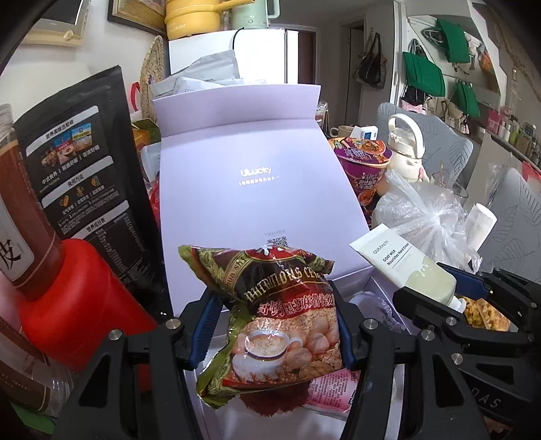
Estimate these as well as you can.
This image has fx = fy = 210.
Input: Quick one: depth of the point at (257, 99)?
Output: 23.3 centimetres
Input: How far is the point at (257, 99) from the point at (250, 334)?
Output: 26.4 centimetres
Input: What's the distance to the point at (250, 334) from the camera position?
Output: 7.7 centimetres
